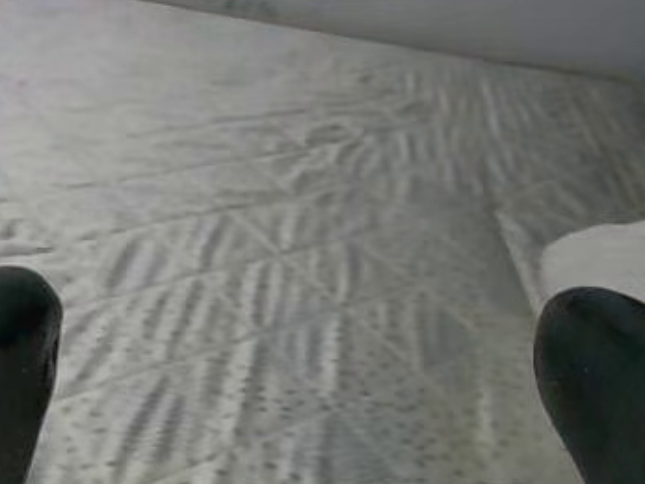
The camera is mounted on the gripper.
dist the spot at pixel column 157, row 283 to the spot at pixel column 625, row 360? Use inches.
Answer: 25.2 inches
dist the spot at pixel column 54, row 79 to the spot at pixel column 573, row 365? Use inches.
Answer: 41.4 inches
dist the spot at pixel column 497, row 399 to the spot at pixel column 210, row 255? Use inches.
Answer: 11.9 inches
